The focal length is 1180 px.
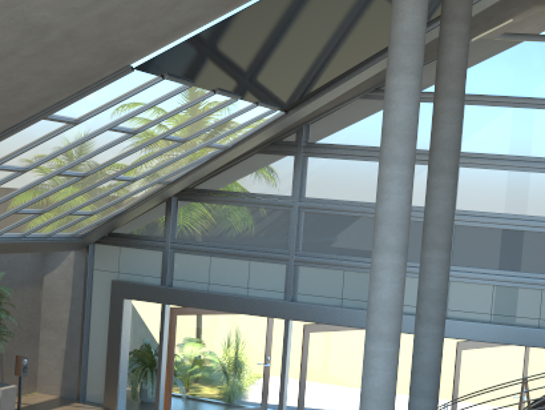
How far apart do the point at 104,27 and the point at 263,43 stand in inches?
111

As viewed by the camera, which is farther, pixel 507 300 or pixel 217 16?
pixel 507 300

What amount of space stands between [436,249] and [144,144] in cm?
453

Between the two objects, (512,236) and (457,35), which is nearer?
(457,35)

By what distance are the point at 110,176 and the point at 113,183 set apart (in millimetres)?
465

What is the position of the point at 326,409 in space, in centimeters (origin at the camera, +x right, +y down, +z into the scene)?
(88, 335, 1919)

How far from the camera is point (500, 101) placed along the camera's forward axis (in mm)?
18096

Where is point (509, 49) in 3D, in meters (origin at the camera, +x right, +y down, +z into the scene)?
(3.65, -2.38, 18.13)

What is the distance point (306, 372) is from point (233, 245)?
257cm

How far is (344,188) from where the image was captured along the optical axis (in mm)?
19040

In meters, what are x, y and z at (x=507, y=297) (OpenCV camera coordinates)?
(3.64, 1.43, 18.05)

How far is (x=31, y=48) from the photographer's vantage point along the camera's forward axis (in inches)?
458

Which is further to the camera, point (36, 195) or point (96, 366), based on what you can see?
point (96, 366)

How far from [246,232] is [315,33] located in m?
5.83

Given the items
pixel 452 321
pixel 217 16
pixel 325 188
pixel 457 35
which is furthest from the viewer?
pixel 325 188

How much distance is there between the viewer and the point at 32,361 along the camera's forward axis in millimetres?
21787

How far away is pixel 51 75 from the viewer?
12.6 metres

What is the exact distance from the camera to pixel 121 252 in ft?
69.1

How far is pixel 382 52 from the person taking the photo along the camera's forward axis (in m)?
16.7

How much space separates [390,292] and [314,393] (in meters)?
7.11

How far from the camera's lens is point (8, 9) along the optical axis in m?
10.6

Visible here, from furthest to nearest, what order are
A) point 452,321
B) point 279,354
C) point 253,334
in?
1. point 279,354
2. point 253,334
3. point 452,321

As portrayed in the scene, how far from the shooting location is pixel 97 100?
13824mm
